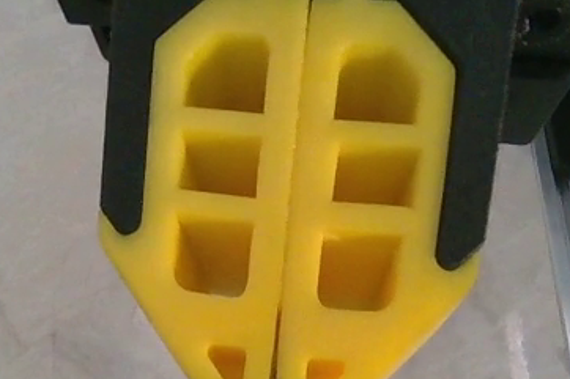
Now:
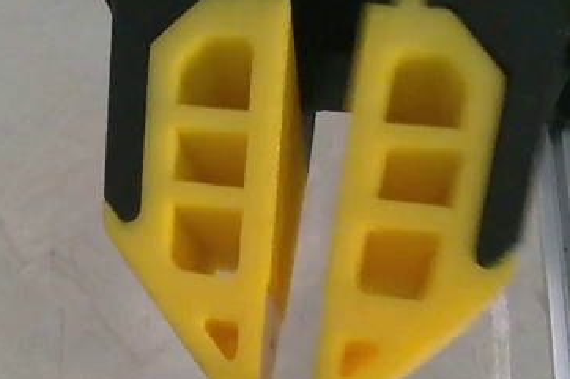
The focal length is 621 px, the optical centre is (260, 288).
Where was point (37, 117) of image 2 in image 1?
[35, 196]
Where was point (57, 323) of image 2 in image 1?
out of view
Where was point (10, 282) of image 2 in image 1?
[11, 367]
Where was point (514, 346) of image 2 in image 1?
out of view
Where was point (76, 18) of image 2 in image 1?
[72, 95]
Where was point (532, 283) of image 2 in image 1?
[552, 341]
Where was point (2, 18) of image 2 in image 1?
out of view
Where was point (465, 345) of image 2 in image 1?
out of view
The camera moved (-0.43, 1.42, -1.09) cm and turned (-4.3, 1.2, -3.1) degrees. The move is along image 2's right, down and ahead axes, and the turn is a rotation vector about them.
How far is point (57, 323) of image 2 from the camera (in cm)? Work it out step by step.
Same point in image 1: out of view, so can't triangulate
Depth by eye ≈ 34.3 cm
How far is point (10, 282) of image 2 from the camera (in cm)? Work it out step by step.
Same point in image 1: (11, 367)
Lens distortion: small
Corrected for the turn = (11, 367) rotated by (4.3, -1.2, 3.1) degrees = (-5, 307)
Shift in y = 307 − 282 = 25 px
Pixels from centre = 307 − 288 = 19 px
Depth = (focal length × move down − pixels from centre × move ahead) ÷ shift = (621 × 1.42 − 19 × (-1.09)) ÷ 25 = (881.82 − (-20.71)) ÷ 25 = 902.53 ÷ 25 = 36.1 cm
